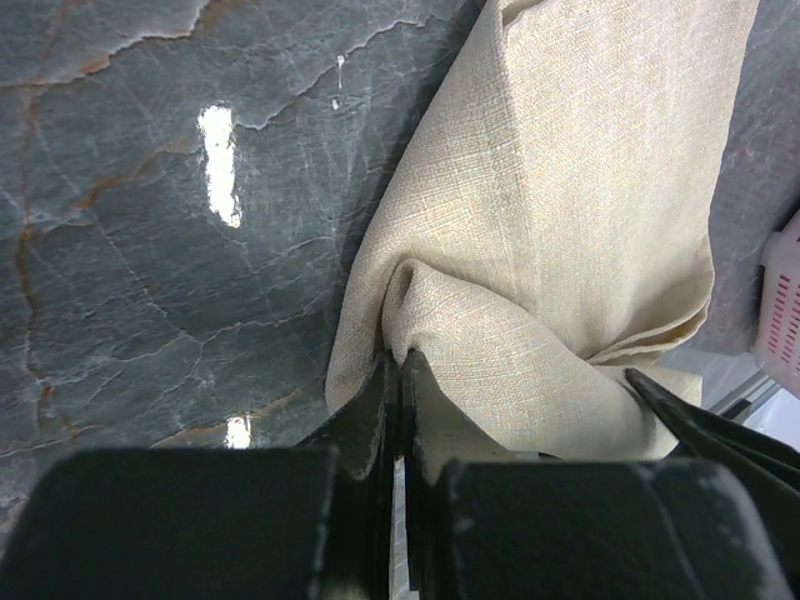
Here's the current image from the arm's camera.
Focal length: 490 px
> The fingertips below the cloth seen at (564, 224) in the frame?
yes
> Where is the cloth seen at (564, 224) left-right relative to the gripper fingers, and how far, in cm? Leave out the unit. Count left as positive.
-6.3
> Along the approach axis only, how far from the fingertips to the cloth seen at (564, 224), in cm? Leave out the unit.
6.5
